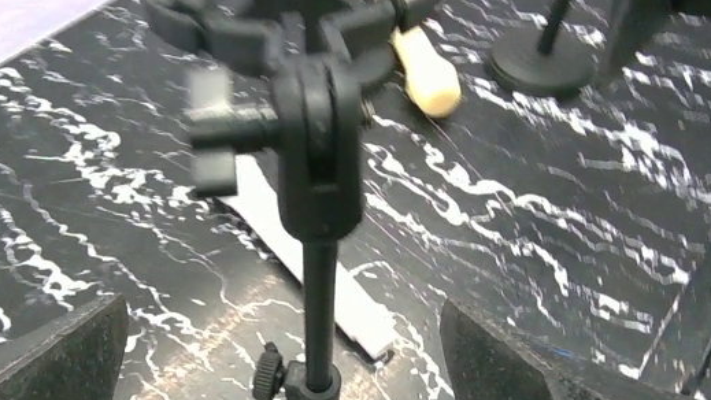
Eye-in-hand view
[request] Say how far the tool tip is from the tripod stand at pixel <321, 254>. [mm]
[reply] The tripod stand at pixel <321, 254> is 22 mm away.
